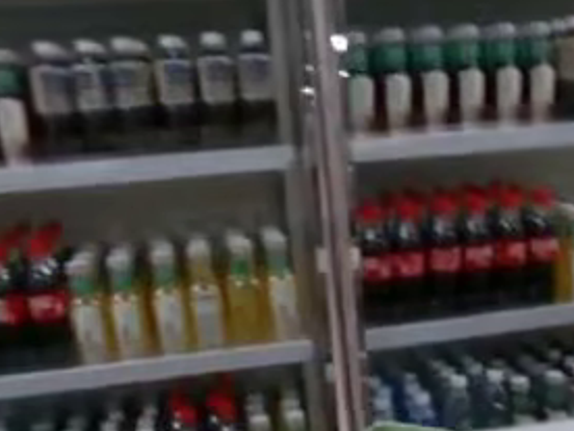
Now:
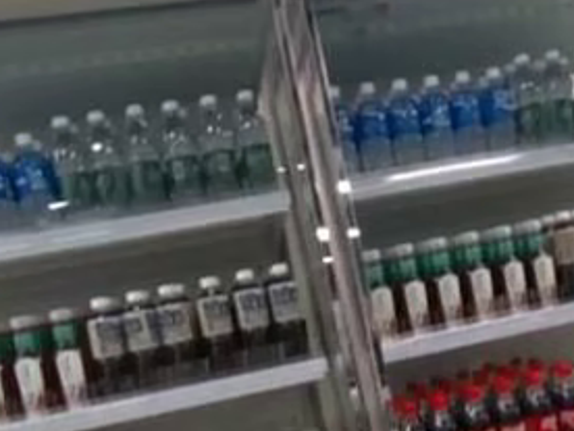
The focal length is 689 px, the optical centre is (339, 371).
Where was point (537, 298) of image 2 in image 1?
[529, 113]
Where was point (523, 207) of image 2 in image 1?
[533, 3]
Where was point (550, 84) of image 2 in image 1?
out of view
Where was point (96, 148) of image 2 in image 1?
out of view
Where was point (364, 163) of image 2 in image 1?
out of view
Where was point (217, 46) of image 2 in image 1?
out of view
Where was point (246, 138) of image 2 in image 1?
out of view
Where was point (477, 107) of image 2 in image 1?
out of view
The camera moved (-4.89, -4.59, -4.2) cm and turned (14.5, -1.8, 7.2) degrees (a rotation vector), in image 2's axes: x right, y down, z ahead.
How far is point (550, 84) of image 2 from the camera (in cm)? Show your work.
In image 1: out of view, so can't triangulate
Depth by eye ≈ 151.1 cm
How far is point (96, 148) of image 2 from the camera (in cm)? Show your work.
In image 1: out of view, so can't triangulate
Depth by eye ≈ 132.0 cm
